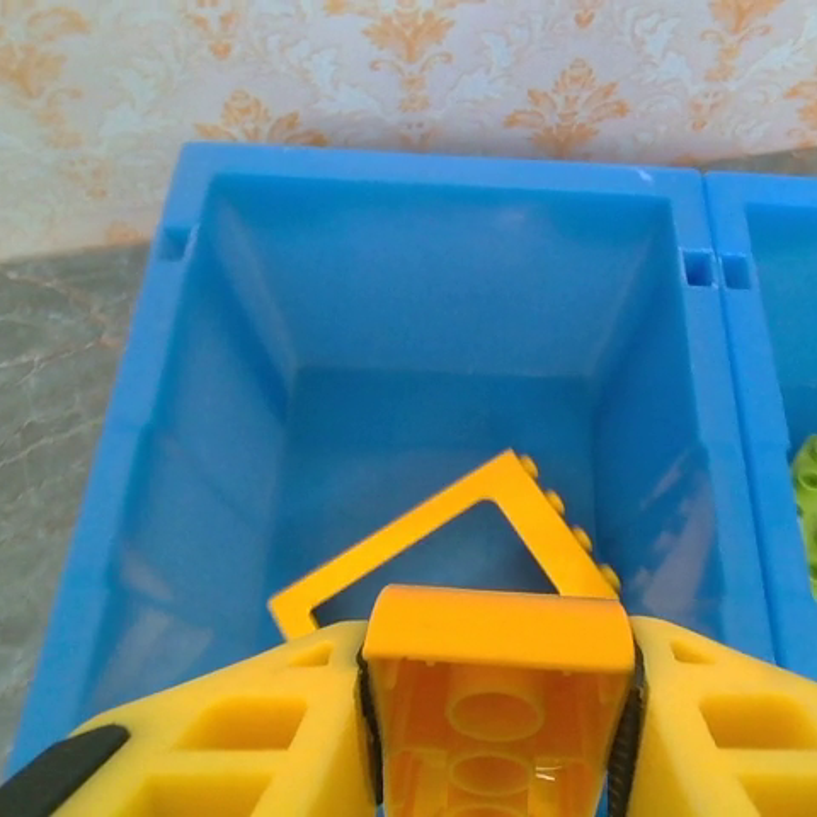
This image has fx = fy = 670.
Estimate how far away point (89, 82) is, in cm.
24.7
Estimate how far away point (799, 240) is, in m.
0.212
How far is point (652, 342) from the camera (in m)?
0.204
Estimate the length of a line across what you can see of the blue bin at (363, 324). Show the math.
Actual size ≈ 15.3 cm
Edges: (97, 457), (729, 366)
Size in pixels = √((729 - 97)² + (457 - 366)²) = 639 px
